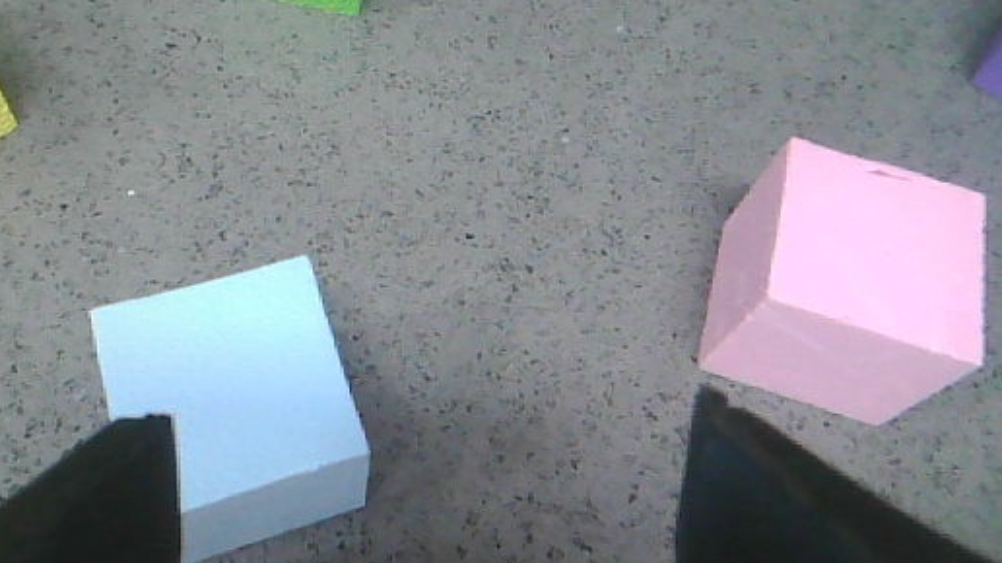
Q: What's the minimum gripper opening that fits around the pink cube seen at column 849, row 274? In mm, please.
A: Around 84 millimeters across.
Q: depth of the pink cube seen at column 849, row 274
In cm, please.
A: 28.0 centimeters.
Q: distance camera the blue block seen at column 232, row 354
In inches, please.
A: Close to 9.9 inches.
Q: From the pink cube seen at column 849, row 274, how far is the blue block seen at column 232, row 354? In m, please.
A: Just about 0.178 meters.
